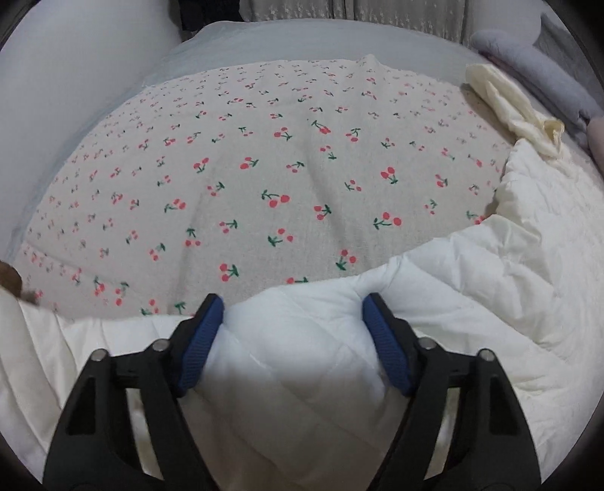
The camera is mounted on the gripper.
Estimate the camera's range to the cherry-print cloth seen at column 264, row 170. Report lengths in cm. Approximately 17.0 cm.
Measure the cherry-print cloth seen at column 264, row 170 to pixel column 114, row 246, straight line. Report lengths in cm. Approximately 13.6 cm.
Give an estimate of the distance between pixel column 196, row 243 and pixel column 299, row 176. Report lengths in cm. Approximately 8.5 cm.
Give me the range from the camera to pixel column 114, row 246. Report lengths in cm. Approximately 14.5 cm.
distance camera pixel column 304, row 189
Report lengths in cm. Approximately 15.8 cm.
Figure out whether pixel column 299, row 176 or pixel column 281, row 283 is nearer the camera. Pixel column 281, row 283.
